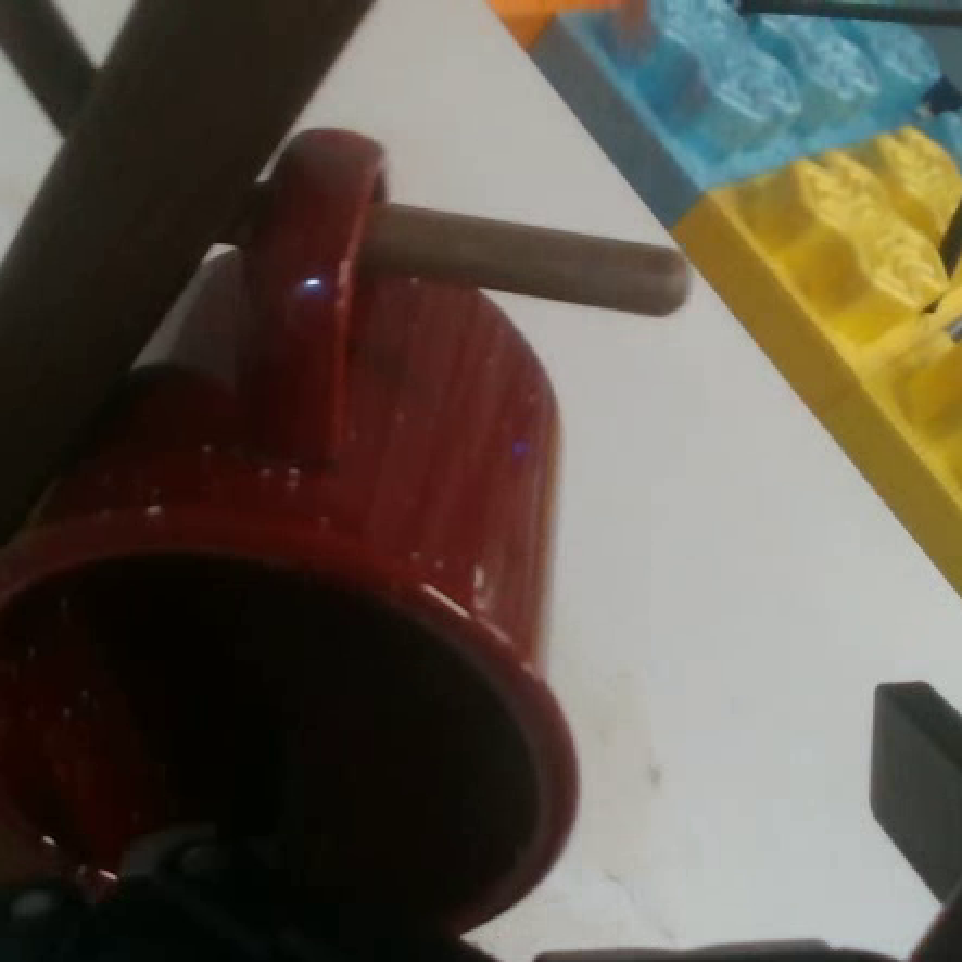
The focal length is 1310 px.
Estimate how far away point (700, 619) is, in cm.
42.9
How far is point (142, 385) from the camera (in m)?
0.211
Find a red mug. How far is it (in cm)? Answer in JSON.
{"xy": [220, 656], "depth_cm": 26.2}
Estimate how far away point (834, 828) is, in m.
0.411
